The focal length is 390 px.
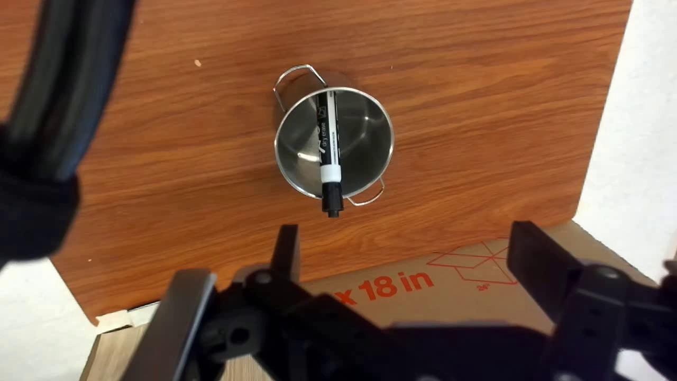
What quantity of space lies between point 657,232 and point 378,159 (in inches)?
19.94

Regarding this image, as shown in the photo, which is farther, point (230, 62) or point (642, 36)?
point (642, 36)

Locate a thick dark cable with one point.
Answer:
(69,90)

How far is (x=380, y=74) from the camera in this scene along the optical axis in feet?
1.21

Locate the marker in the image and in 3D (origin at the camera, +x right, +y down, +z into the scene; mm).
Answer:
(328, 133), at (-10, -52, 341)

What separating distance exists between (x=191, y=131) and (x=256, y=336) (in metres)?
0.29

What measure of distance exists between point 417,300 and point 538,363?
40.6 cm

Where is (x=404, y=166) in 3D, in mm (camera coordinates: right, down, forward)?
(71, -28, 427)

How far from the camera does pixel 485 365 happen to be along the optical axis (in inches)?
3.35

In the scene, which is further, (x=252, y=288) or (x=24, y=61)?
(x=24, y=61)

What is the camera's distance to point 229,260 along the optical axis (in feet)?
1.47

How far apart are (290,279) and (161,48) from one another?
0.28 metres

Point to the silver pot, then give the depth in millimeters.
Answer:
[364, 138], 376 millimeters

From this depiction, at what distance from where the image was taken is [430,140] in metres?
0.42

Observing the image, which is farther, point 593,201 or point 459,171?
point 593,201

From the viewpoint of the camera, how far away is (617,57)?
0.41 meters

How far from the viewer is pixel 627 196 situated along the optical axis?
1.727 ft

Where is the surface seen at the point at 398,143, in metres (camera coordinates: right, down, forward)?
(0.062, -0.051, 0.411)

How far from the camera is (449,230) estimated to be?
49.3cm

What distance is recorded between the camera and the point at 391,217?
1.512ft
